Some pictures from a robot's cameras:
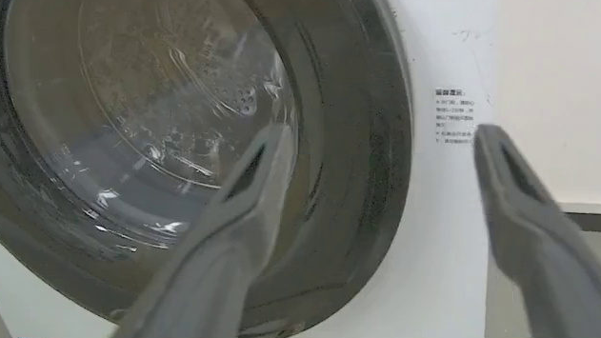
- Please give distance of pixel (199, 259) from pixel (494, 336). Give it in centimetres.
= 77.1
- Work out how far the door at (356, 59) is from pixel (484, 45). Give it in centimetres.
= 9.3
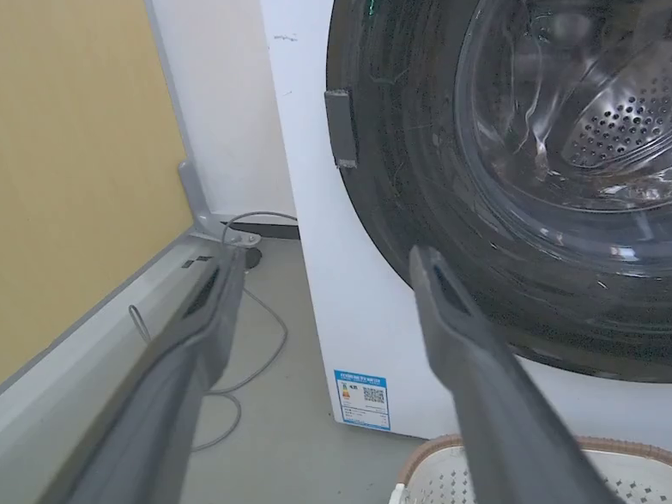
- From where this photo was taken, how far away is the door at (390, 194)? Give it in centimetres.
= 35.7
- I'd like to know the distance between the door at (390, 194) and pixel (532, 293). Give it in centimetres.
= 15.5
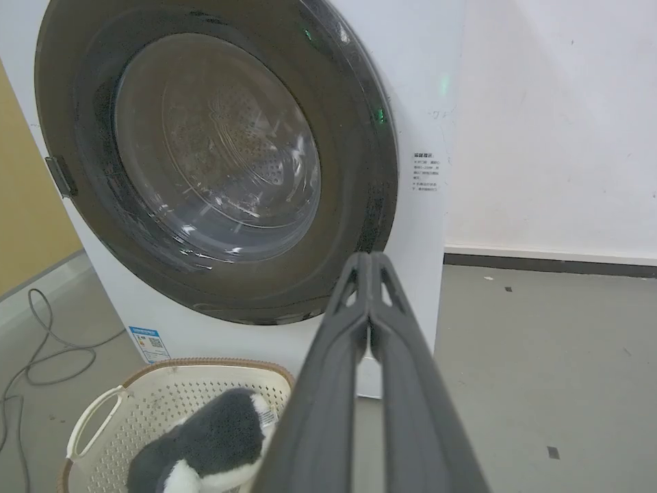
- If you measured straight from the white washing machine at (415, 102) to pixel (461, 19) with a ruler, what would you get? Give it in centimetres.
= 8.4
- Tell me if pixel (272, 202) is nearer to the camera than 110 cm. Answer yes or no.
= Yes
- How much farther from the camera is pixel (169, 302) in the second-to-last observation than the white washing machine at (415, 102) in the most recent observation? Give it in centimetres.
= 62.4
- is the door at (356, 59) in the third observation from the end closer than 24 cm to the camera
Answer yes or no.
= No
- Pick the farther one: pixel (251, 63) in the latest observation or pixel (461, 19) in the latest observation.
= pixel (251, 63) in the latest observation
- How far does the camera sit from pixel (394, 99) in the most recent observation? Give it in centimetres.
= 35.4
